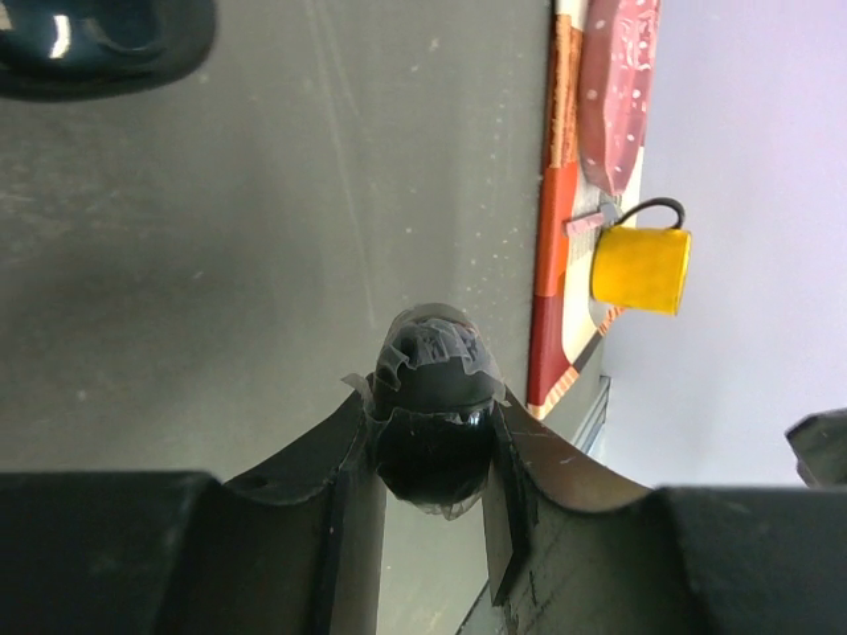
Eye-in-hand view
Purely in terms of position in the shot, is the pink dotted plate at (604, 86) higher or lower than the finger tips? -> higher
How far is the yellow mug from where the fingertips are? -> 428 mm
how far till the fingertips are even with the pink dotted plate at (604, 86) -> 297 mm
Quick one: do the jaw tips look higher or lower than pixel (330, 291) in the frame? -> lower
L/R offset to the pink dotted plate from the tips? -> right by 125 mm
